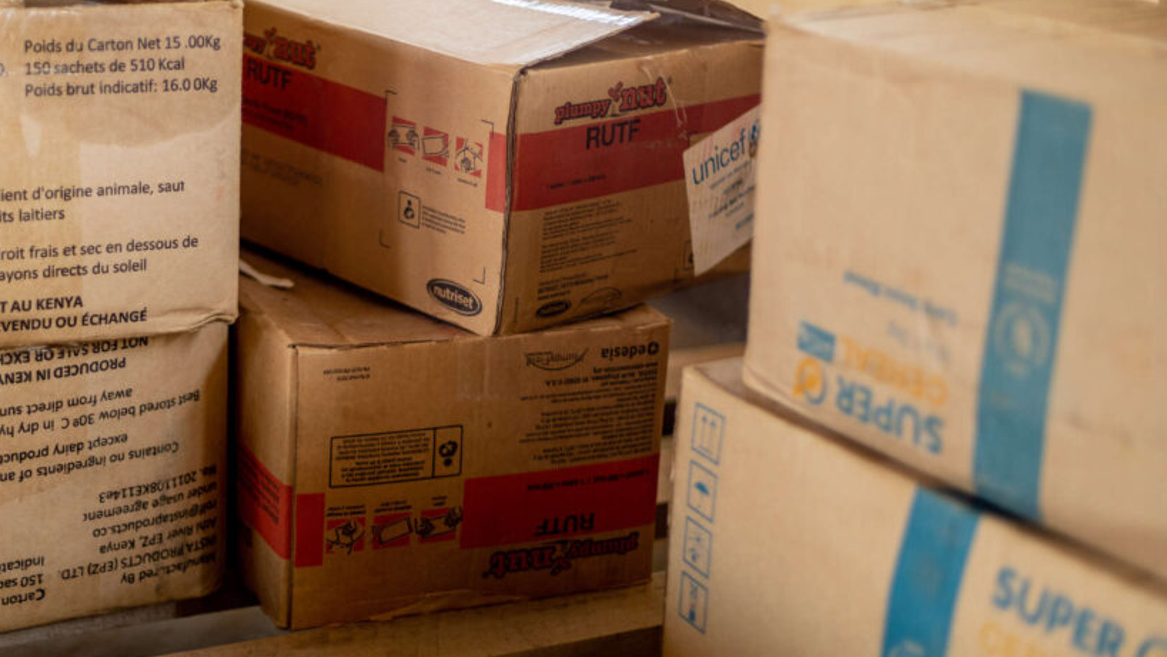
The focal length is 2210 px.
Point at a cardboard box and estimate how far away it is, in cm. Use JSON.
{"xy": [490, 130], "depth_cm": 157.8}
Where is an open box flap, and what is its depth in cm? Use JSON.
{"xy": [417, 4], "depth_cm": 172.4}
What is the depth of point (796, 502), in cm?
135.0
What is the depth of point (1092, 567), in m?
1.208
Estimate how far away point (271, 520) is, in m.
1.643
